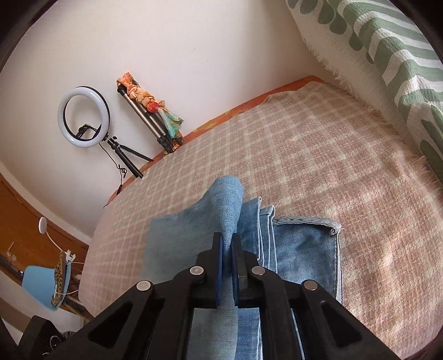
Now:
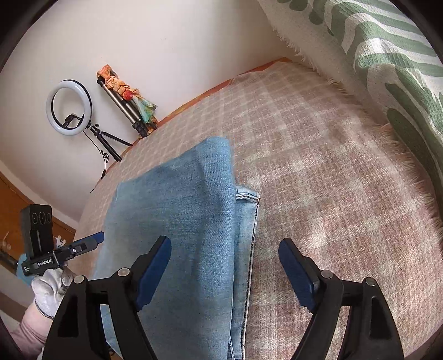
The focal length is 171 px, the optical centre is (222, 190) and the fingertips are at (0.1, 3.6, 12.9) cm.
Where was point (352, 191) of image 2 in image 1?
[406, 218]
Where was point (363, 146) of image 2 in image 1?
[409, 178]
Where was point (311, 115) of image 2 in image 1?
[365, 146]
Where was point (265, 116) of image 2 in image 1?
[322, 143]
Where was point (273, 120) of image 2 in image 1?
[330, 148]
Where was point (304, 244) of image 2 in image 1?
[381, 264]
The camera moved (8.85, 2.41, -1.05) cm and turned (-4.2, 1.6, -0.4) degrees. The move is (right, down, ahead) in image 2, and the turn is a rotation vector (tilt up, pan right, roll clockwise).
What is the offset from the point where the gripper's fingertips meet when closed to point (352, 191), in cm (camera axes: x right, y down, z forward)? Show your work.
Match in image 1: (406, 218)
Lens distortion: too large to triangulate
Estimated depth ≈ 12.2 cm
Right of the camera ≈ 11.7 cm
Down from the camera ≈ 0.1 cm
From the fingertips = (right, down, depth) - fingertips = (11.7, 0.1, 12.2) - (0.1, 3.6, 12.9) = (11.6, -3.5, -0.7) cm
Between the fingers? no
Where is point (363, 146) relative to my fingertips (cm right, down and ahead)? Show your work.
Match in image 1: (409, 178)
Lens distortion: too large to triangulate
Estimated depth ≈ 13.3 cm
Right of the camera ≈ 15.2 cm
Down from the camera ≈ -4.7 cm
From the fingertips = (right, down, depth) - fingertips = (15.2, -4.7, 13.3) - (0.1, 3.6, 12.9) = (15.1, -8.3, 0.4) cm
Between the fingers? no
